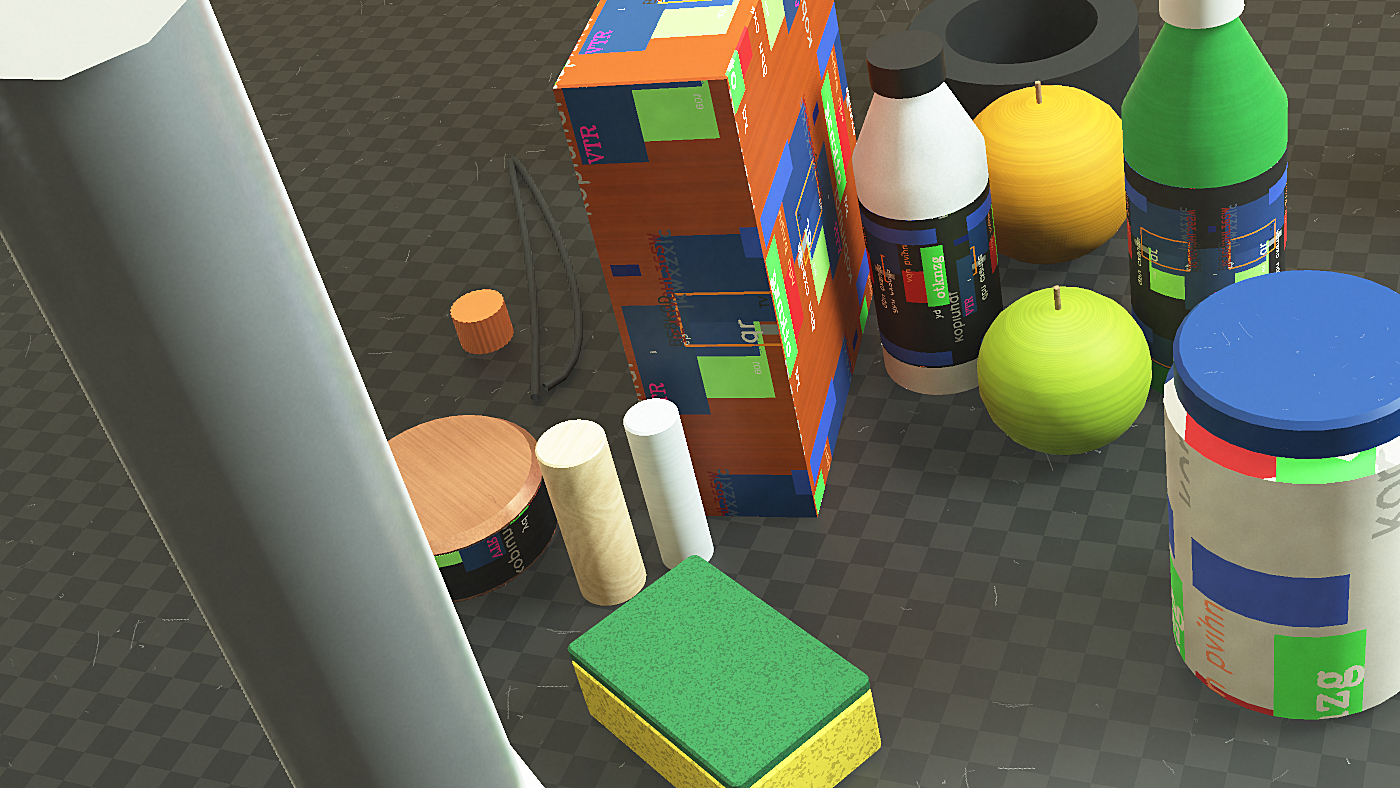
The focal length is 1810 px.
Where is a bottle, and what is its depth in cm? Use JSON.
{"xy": [925, 218], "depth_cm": 72.1}
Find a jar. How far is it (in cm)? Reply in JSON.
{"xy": [1287, 493], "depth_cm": 54.3}
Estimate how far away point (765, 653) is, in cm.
63.1
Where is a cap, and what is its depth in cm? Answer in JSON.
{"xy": [482, 321], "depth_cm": 85.4}
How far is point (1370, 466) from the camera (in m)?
0.537
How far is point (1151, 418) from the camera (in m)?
0.742
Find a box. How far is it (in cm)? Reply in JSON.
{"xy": [727, 229], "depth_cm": 64.8}
